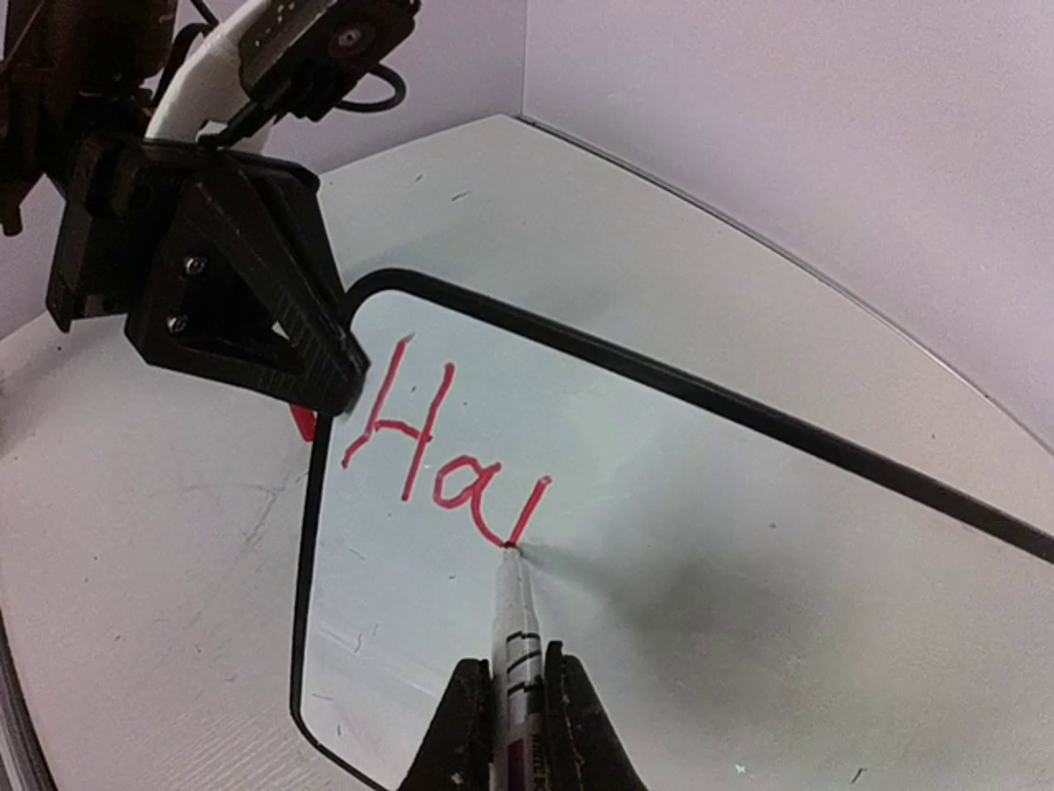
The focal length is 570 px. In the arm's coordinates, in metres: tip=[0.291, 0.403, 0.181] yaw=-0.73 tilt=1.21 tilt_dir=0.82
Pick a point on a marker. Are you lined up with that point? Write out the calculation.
Marker: at (521, 770)
Going straight down, the gripper lands at: (506, 769)
Error right in the picture ≈ -0.003 m
Error up in the picture ≈ -0.019 m
Picture right, in the arm's axes = (cos(yaw), sin(yaw)) = (cos(-0.73), sin(-0.73)) = (0.745, -0.667)
Picture up, in the arm's axes = (-sin(yaw), cos(yaw)) = (0.667, 0.745)
Move = error right × picture right + error up × picture up = -0.003 × (0.745, -0.667) + (-0.019) × (0.667, 0.745) = (-0.015, -0.012) m
Goal = tip + move = (0.291, 0.403) + (-0.015, -0.012) = (0.276, 0.391) m
Distance to move = √((-0.015)² + (-0.012)²) = 0.019 m
Lined up (within 0.02 m)? 0.019 < 0.02, so yes
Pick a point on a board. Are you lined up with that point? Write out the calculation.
Board: at (755, 600)
Going straight down, the gripper lands at: (506, 769)
Error right in the picture ≈ 0.056 m
Error up in the picture ≈ 0.020 m
Picture right, in the arm's axes = (cos(yaw), sin(yaw)) = (cos(-0.73), sin(-0.73)) = (0.745, -0.667)
Picture up, in the arm's axes = (-sin(yaw), cos(yaw)) = (0.667, 0.745)
Move = error right × picture right + error up × picture up = 0.056 × (0.745, -0.667) + 0.020 × (0.667, 0.745) = (0.055, -0.022) m
Goal = tip + move = (0.291, 0.403) + (0.055, -0.022) = (0.346, 0.381) m
Distance to move = √(0.055² + (-0.022)²) = 0.059 m
Lined up (within 0.02 m)? 0.059 ≥ 0.02, so no
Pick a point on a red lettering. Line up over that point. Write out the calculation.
Red lettering: at (422, 435)
Going straight down, the gripper lands at: (506, 769)
Error right in the picture ≈ -0.027 m
Error up in the picture ≈ 0.069 m
Picture right, in the arm's axes = (cos(yaw), sin(yaw)) = (cos(-0.73), sin(-0.73)) = (0.745, -0.667)
Picture up, in the arm's axes = (-sin(yaw), cos(yaw)) = (0.667, 0.745)
Move = error right × picture right + error up × picture up = -0.027 × (0.745, -0.667) + 0.069 × (0.667, 0.745) = (0.026, 0.069) m
Goal = tip + move = (0.291, 0.403) + (0.026, 0.069) = (0.317, 0.472) m
Distance to move = √(0.026² + 0.069²) = 0.074 m
Already lined up (within 0.02 m)? 0.074 ≥ 0.02, so no
